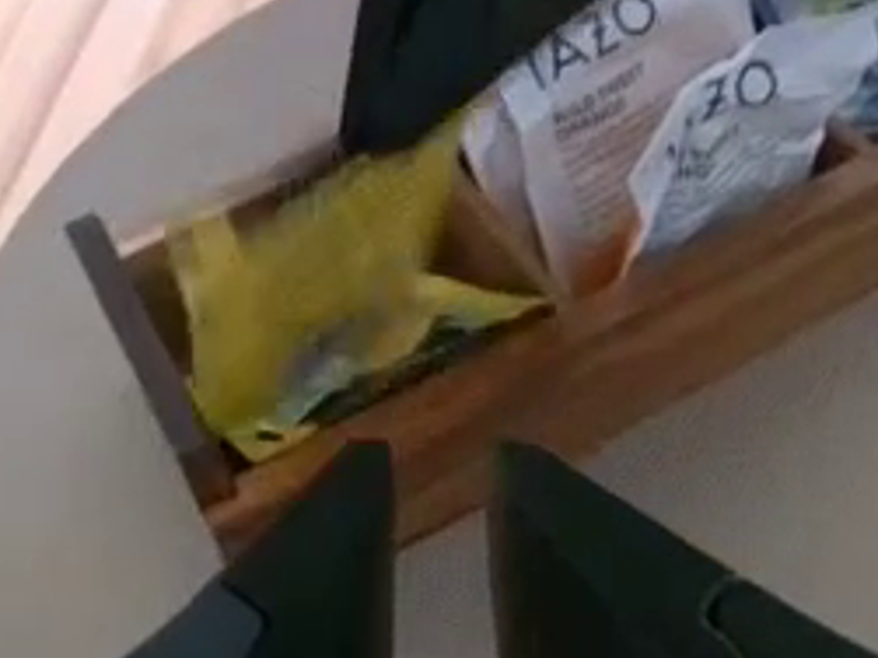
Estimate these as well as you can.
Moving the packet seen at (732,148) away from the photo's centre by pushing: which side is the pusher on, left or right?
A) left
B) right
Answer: A) left
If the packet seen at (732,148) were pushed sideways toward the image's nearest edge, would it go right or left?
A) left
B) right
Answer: B) right
